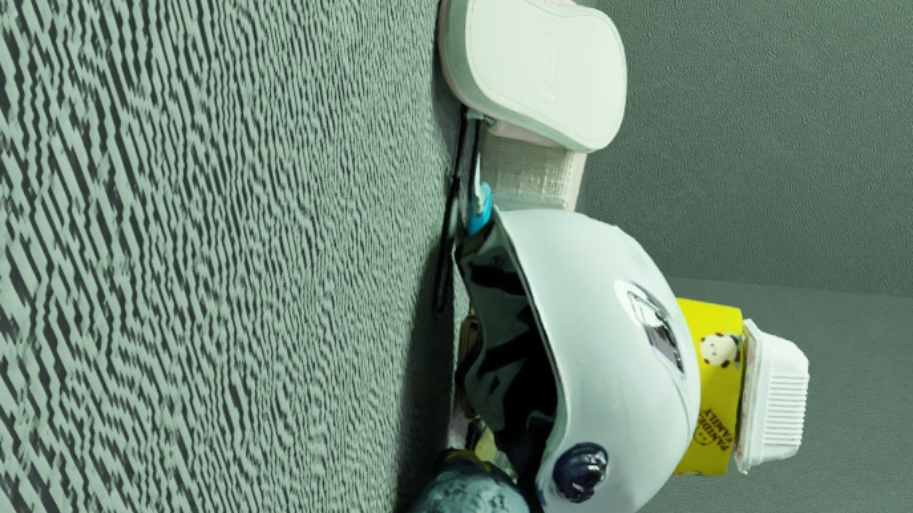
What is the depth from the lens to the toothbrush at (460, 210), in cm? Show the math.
Edge pixels: (476, 112), (440, 314)
Physical span parallel to the image plane ≈ 14.2 cm
Span in pixels = √((476 - 440)² + (314 - 112)²) = 205 px
Focal length ≈ 1220 px
Depth = focal length · physical span / span in pixels = 1220 · 14.2 / 205 = 84.5 cm
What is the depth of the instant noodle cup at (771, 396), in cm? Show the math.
Edge pixels: (751, 319), (740, 471)
Physical span parallel to the image plane ≈ 15.6 cm
Span in pixels = √((751 - 740)² + (471 - 319)²) = 152 px
Depth = focal length · physical span / span in pixels = 1220 · 15.6 / 152 = 125.2 cm
